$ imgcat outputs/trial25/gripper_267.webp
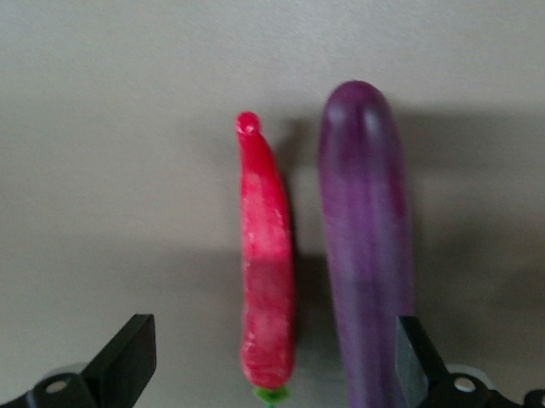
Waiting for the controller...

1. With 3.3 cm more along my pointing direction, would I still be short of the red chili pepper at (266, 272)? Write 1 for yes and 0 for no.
1
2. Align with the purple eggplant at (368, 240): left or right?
Right.
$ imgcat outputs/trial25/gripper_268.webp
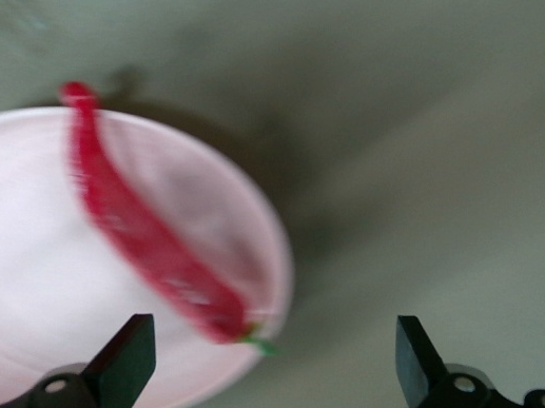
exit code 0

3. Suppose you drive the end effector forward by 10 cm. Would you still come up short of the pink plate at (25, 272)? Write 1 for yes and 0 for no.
0
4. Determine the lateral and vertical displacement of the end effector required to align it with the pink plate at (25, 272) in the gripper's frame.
14.3 cm left, 0.0 cm up.
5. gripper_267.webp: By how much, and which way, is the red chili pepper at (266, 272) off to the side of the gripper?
0.9 cm left.
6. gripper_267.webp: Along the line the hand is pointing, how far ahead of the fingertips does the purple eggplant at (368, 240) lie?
2.3 cm.
